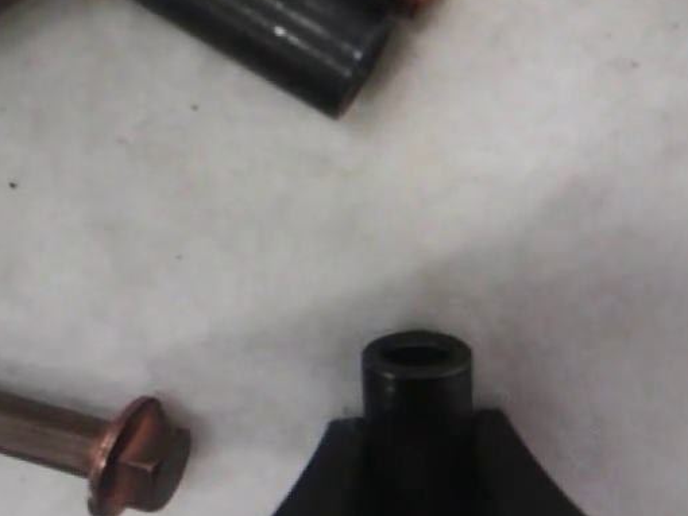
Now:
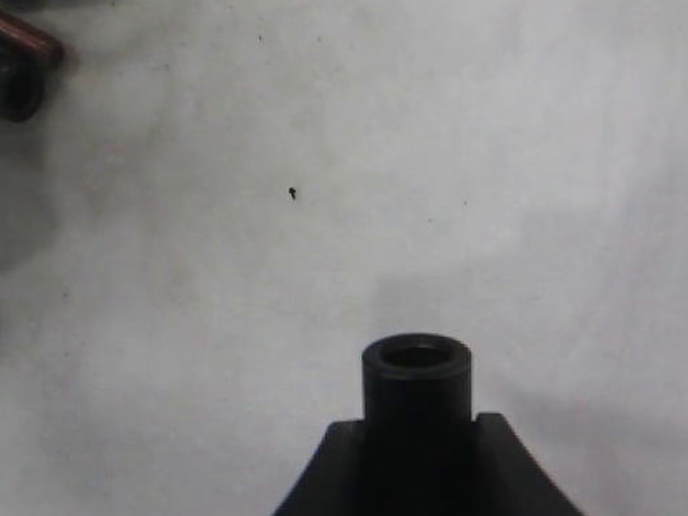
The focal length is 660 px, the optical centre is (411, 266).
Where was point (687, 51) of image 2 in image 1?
out of view
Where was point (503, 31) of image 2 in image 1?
out of view
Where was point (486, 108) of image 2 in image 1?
out of view
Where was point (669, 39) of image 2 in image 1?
out of view
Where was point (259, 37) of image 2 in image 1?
out of view
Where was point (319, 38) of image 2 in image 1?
out of view
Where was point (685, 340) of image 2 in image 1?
out of view
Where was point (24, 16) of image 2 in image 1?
out of view
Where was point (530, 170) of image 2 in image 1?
out of view
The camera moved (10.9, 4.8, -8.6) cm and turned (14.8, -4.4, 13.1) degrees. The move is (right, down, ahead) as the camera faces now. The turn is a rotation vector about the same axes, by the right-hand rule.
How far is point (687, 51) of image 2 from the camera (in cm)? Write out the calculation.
Match in image 1: out of view, so can't triangulate
Estimated depth ≈ 17.7 cm
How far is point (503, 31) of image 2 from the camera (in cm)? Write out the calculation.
Match in image 1: out of view, so can't triangulate
Estimated depth ≈ 18.0 cm
